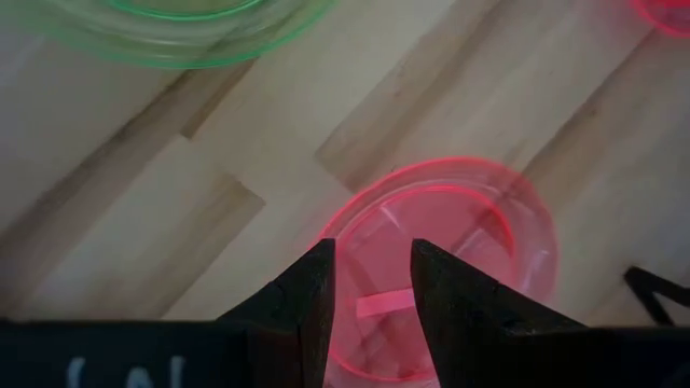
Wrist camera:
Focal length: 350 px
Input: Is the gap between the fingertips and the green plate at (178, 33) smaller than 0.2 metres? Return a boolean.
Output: true
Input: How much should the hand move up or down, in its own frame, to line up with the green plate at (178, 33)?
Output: up 0.068 metres
